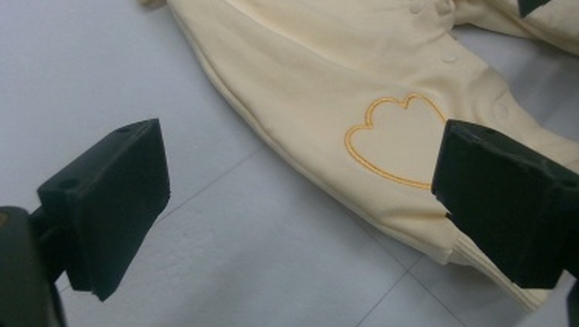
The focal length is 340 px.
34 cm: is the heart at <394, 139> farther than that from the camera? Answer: No
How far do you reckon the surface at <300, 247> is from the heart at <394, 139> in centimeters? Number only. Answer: 7.0
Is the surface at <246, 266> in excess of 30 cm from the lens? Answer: No
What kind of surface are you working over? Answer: It is a smooth, pale grayish surface with thin straight seam lines.
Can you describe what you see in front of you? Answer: A cream-colored piece of clothing with snap buttons and a stitched yellow-orange outline lies spread out on a pale surface. The dark jaws of my gripper are open on either side of the view.
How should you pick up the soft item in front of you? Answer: Pinch a fold gently and lift slowly.
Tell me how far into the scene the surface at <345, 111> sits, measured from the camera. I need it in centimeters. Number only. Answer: 17.4
